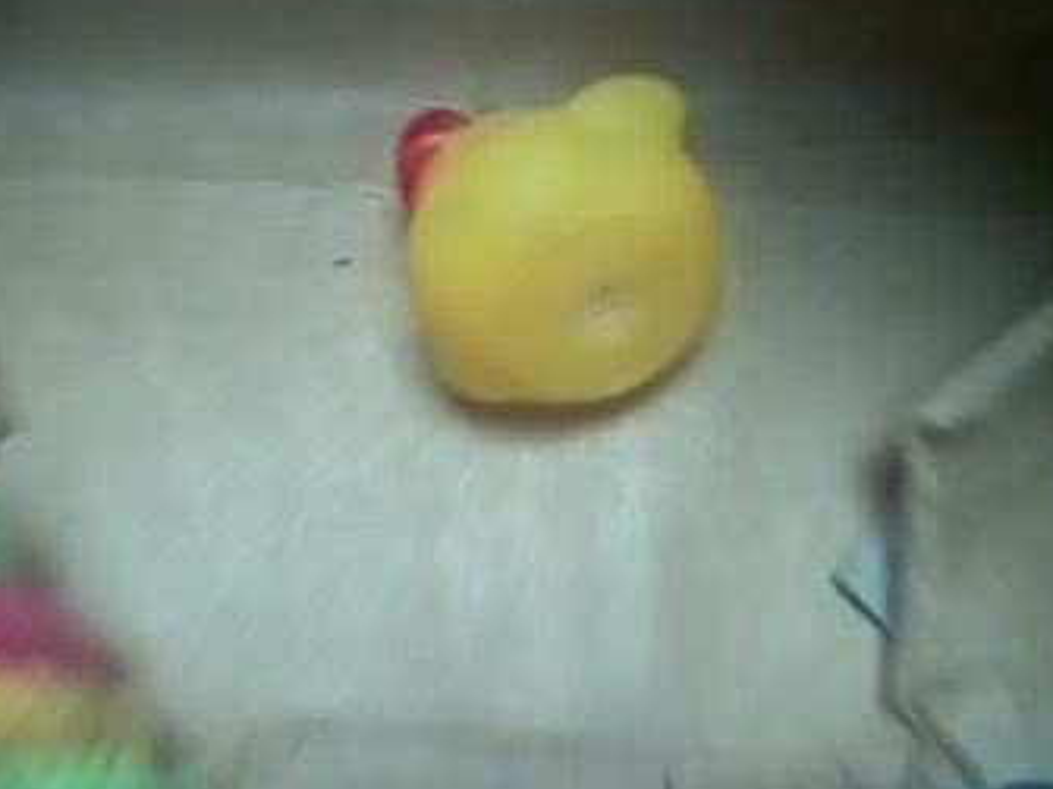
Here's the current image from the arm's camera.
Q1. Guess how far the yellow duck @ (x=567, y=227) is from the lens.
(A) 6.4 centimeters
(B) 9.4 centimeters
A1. (B)

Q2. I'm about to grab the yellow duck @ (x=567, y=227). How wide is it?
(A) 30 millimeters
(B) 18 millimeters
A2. (A)

